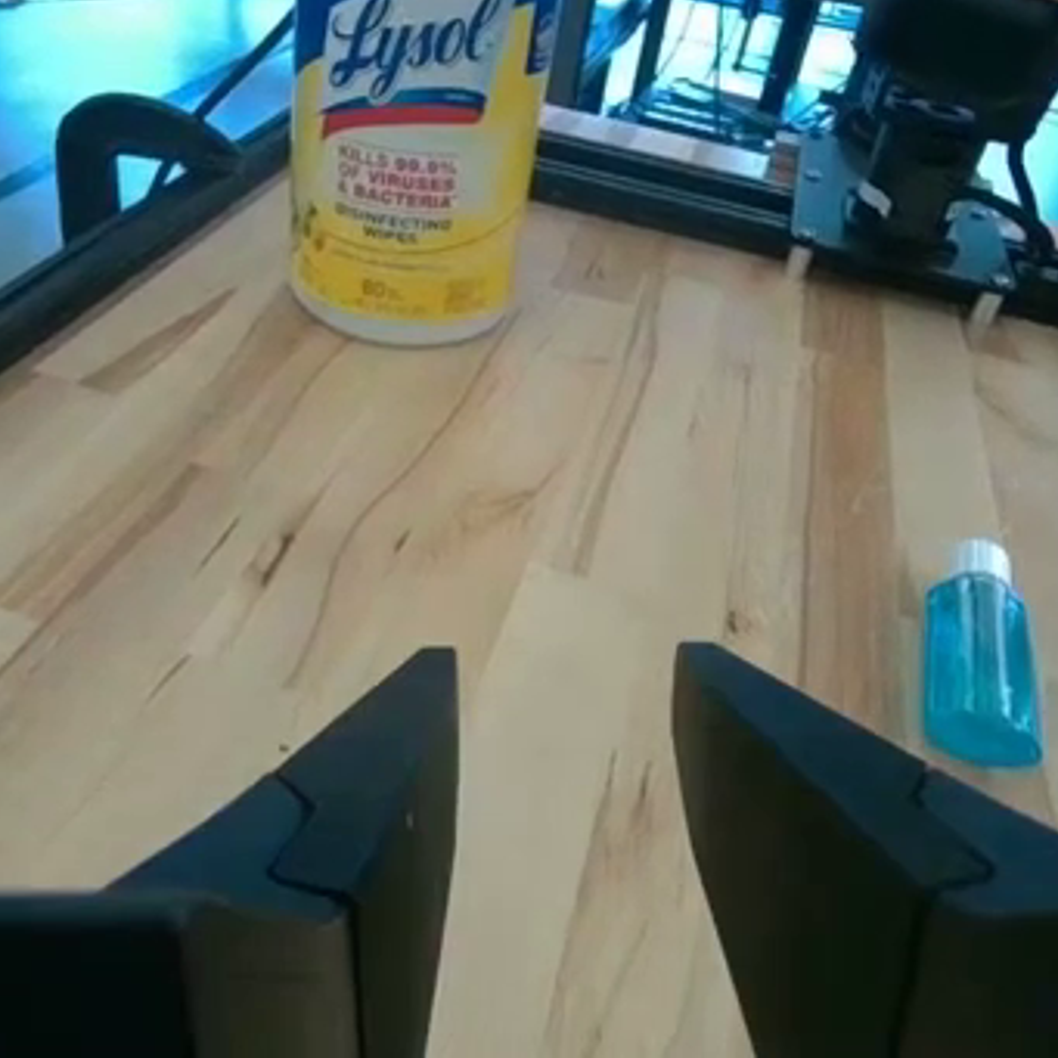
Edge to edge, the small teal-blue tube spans 1.3 inches.
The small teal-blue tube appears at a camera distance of 12.6 inches.
